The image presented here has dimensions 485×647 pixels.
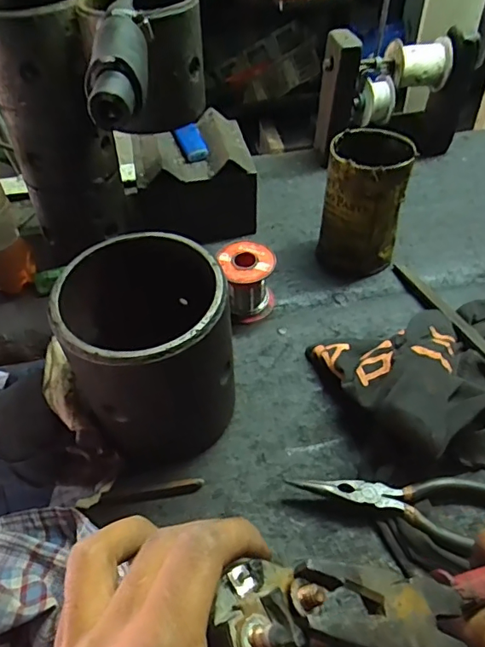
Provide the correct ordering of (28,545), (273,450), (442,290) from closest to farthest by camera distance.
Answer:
(28,545), (273,450), (442,290)

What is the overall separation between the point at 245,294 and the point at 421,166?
34.1 centimetres

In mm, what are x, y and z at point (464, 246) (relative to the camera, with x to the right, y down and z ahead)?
(232, -79, 545)

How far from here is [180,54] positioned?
37.8cm

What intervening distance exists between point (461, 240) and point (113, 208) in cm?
36.4

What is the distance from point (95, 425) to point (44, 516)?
7.1cm

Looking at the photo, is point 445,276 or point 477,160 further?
point 477,160

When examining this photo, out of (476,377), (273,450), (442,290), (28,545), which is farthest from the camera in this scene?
(442,290)

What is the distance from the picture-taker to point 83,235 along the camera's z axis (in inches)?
18.87

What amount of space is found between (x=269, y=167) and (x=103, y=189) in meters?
0.266

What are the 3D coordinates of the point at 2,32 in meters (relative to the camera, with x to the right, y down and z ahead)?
(-0.174, -0.209, 0.374)

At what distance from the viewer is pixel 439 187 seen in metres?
0.641

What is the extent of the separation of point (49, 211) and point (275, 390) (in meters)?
0.268

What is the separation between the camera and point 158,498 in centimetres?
35.7

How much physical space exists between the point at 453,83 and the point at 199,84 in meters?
0.358

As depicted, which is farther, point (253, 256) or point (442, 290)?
point (442, 290)

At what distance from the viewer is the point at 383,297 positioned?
49.7cm

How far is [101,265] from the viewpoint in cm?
35.3

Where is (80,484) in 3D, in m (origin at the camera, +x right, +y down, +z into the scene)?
(-0.119, 0.118, 0.359)

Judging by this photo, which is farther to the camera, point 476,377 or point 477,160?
point 477,160

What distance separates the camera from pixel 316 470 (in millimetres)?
366

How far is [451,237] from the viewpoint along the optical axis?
1.838 ft

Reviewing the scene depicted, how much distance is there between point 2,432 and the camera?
379 mm
